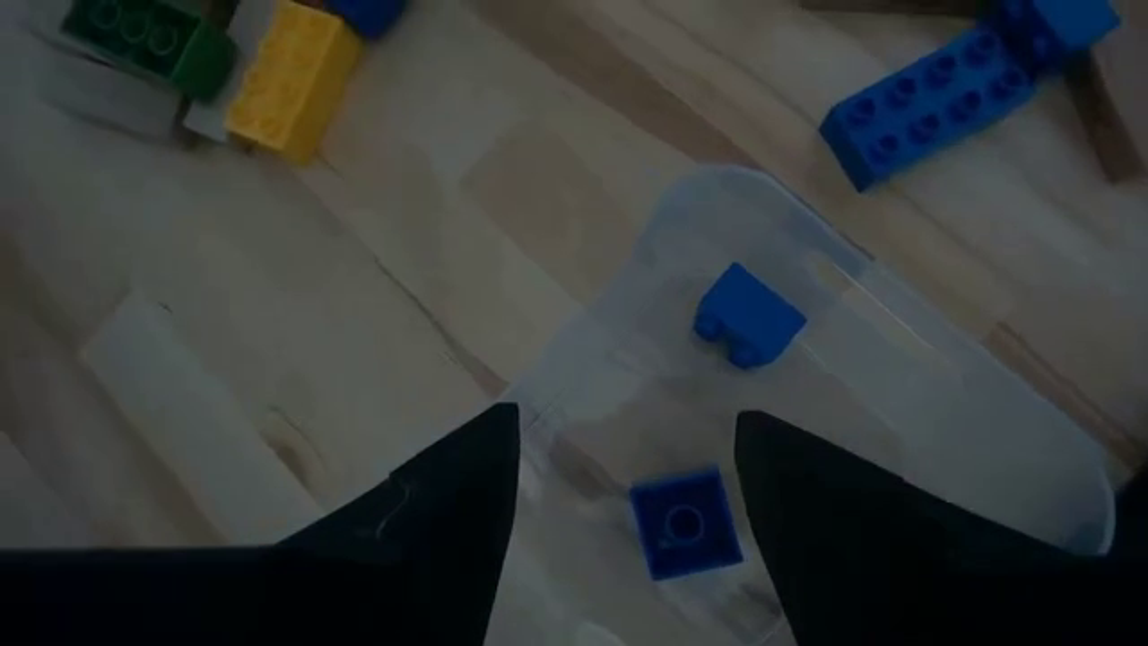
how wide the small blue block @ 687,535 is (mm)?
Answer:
33
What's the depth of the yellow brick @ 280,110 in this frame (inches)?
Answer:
9.9
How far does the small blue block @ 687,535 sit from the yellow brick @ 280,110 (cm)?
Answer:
24.1
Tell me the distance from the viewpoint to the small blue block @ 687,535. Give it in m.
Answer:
0.202
